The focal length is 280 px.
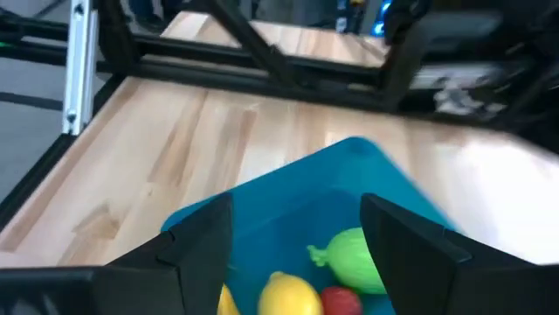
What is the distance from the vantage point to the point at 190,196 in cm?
27.5

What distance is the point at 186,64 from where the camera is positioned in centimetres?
37.5

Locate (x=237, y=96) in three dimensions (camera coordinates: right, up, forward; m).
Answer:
(-0.052, 0.076, 0.365)

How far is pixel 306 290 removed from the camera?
0.635 ft

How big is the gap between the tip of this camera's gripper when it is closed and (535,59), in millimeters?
131

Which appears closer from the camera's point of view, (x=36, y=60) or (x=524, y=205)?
(x=524, y=205)

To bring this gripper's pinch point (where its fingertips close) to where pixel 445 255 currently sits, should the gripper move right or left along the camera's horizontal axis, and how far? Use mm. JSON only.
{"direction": "right", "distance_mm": 27}

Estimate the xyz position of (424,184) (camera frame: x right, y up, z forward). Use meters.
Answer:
(0.155, -0.030, 0.297)

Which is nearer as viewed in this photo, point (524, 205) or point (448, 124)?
point (524, 205)

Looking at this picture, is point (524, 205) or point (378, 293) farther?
point (524, 205)

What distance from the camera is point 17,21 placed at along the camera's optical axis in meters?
0.400

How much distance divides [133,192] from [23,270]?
264 millimetres

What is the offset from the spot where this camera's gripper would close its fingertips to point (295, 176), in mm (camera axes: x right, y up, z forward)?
(4, 2, 127)

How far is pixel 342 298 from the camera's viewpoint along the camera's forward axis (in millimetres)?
198

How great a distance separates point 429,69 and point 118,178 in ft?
0.925

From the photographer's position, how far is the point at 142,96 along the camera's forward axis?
1.167 feet

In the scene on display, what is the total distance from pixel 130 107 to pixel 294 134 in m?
0.202

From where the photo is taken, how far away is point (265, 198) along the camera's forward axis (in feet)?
0.771

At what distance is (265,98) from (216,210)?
294mm

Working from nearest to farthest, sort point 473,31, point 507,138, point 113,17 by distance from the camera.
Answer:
1. point 473,31
2. point 113,17
3. point 507,138

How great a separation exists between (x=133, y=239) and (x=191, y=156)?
9.9 centimetres

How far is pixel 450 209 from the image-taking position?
280mm

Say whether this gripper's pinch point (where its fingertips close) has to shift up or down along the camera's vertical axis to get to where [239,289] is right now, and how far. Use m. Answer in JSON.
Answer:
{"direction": "down", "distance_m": 0.088}

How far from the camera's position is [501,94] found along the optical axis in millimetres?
148

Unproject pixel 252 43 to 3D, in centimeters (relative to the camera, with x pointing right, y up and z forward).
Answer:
(-2.7, 12.4, 31.4)

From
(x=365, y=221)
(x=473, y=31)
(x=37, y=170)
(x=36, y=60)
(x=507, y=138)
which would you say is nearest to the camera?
(x=365, y=221)
